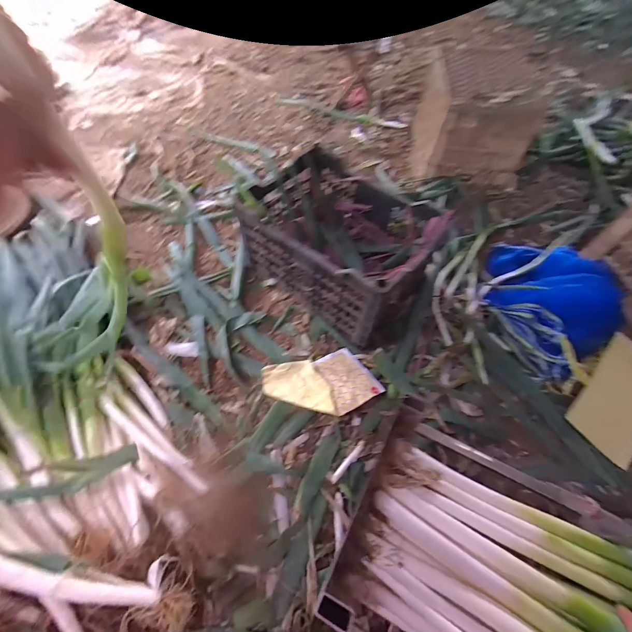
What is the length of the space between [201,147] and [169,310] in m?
0.833

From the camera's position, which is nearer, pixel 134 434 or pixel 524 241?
pixel 134 434

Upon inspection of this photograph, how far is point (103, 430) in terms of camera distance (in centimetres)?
66.7

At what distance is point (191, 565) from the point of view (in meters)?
0.574

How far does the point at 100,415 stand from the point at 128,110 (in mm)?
1535

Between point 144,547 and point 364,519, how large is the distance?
396mm

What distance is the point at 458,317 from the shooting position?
897 mm

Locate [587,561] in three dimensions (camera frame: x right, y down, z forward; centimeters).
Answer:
(40.3, 36.4, 48.2)

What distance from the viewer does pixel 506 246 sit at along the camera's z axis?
3.549 ft

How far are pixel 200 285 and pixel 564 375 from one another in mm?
992

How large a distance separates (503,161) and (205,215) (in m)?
1.058

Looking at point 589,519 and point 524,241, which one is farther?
point 524,241

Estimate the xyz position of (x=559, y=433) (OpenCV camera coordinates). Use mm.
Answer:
(611, 295, 815)

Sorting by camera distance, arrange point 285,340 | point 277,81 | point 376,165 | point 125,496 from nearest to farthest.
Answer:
point 125,496, point 285,340, point 376,165, point 277,81

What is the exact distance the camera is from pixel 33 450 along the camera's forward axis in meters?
0.610

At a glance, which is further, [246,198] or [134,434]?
[246,198]

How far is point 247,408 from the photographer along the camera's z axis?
781 mm

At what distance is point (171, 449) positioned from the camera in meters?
0.693

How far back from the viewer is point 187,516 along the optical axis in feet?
2.007

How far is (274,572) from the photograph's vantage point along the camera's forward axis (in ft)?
2.061

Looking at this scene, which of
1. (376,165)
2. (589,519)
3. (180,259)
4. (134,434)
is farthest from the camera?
(376,165)

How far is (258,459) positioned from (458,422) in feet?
1.502

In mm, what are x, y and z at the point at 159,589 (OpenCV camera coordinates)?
(-240, 419, 497)
